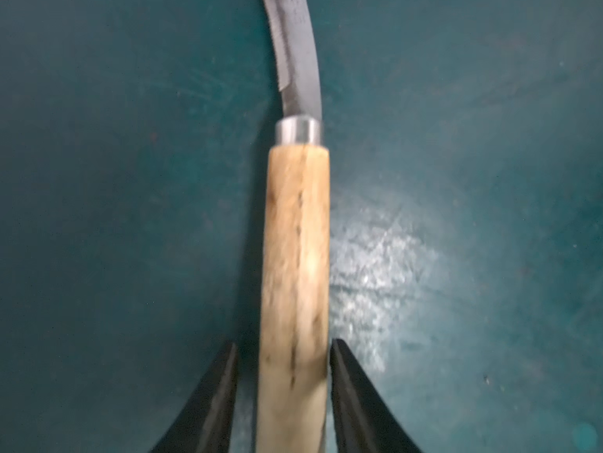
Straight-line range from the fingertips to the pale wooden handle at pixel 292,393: 17 millimetres.
